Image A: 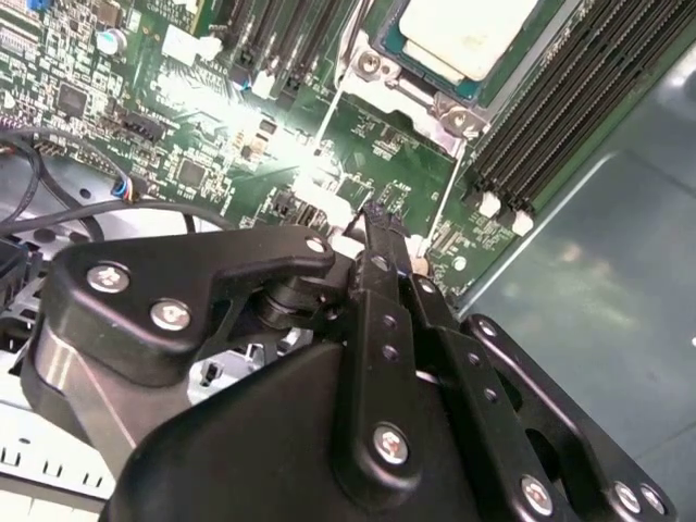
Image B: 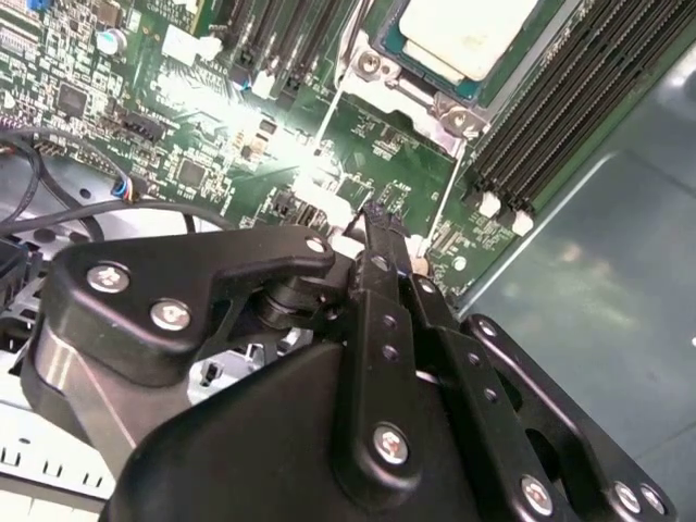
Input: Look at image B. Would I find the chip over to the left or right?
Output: left
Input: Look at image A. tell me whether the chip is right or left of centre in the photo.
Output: left
